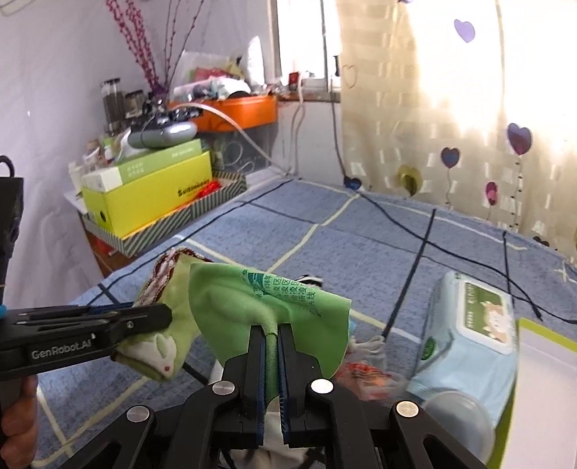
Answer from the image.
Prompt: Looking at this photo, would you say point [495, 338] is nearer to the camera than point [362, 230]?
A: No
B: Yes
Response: B

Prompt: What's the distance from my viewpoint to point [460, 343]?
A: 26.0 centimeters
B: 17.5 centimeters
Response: B

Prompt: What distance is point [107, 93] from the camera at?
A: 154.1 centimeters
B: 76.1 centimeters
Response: B

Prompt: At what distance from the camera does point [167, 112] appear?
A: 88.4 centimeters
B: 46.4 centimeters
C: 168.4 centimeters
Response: B

